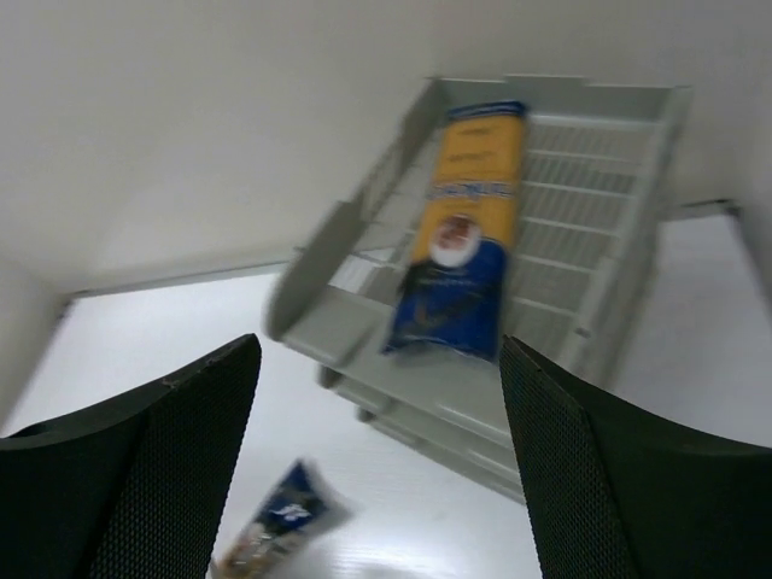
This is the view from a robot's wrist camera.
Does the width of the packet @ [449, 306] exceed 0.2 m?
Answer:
No.
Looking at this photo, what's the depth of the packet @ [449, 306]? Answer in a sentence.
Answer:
The packet @ [449, 306] appears at a camera distance of 34.4 cm.
